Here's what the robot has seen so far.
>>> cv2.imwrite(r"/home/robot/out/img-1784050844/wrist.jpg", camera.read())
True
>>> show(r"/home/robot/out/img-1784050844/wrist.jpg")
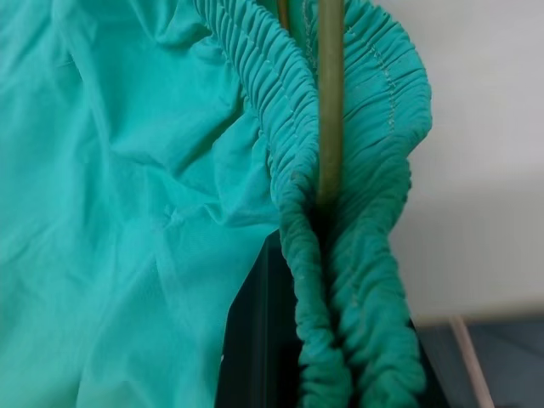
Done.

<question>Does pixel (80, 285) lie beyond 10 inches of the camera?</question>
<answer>Nope</answer>
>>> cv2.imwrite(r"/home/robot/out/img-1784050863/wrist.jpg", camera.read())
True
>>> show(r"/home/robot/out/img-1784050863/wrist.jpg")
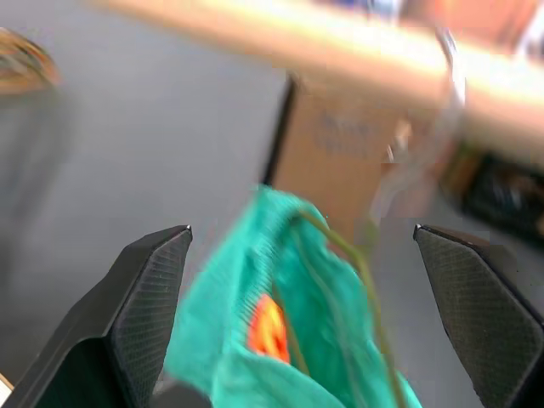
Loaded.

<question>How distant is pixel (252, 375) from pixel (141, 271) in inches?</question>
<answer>4.2</answer>
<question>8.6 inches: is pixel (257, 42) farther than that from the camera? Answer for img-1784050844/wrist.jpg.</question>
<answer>Nope</answer>
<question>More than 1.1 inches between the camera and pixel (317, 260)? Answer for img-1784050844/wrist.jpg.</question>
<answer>Yep</answer>
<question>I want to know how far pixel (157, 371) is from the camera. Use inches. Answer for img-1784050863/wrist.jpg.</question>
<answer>3.1</answer>
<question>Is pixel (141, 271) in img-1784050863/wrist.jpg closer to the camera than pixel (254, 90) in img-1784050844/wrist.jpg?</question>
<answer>Yep</answer>
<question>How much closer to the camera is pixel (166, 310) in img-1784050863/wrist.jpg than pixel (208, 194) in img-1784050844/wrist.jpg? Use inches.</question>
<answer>1.1</answer>
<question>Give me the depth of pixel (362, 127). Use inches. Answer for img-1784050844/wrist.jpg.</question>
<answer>3.1</answer>
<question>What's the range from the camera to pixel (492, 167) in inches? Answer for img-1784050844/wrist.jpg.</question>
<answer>6.9</answer>
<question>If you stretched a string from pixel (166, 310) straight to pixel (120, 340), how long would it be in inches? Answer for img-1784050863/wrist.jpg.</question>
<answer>0.9</answer>
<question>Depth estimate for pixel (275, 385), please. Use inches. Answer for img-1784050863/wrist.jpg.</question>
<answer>6.0</answer>
